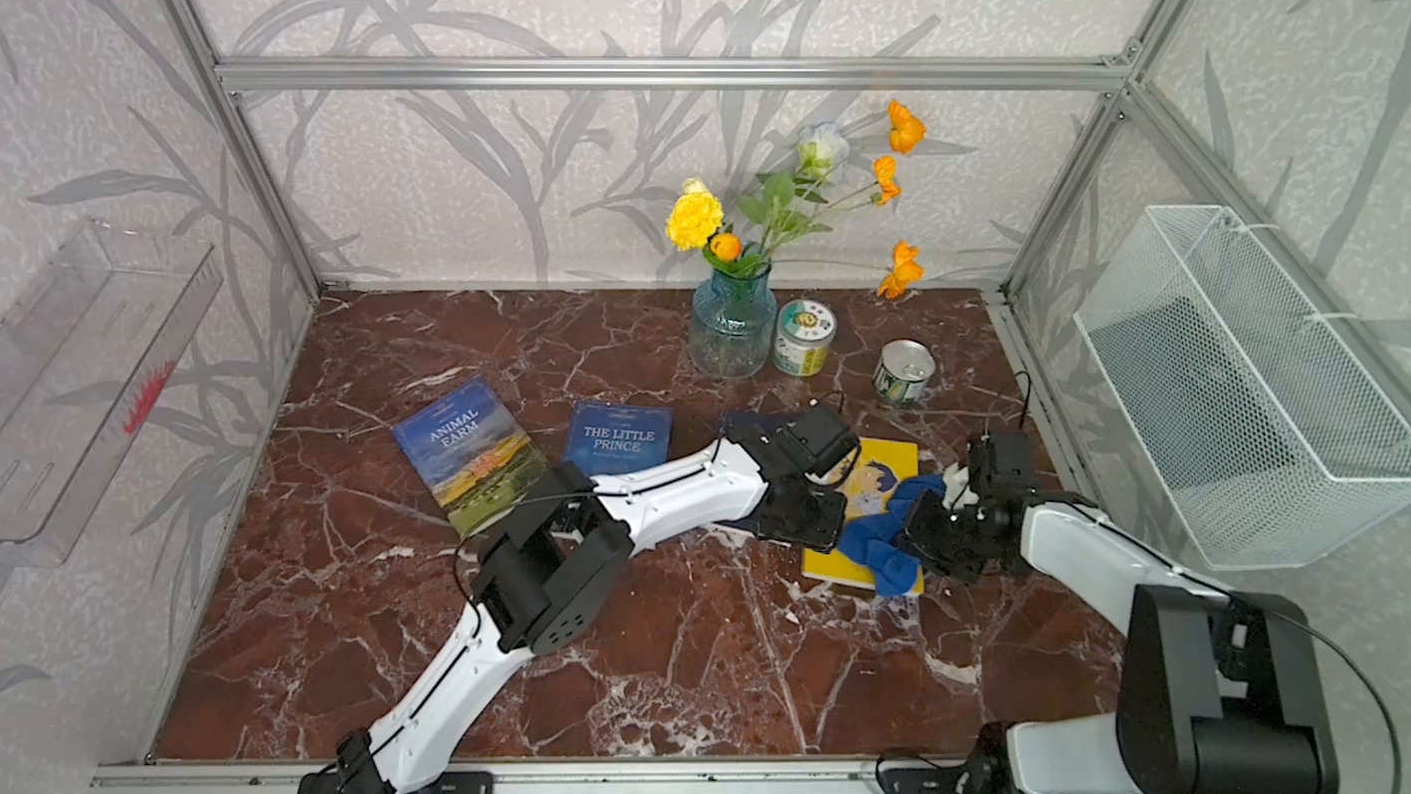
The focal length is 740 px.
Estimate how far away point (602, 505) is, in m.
0.574
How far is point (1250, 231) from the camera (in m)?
0.766
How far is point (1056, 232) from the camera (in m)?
1.146
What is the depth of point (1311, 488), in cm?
60.1
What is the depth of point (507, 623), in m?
0.590
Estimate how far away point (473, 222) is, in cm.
117.9
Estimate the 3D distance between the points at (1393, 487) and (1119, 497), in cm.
45.3
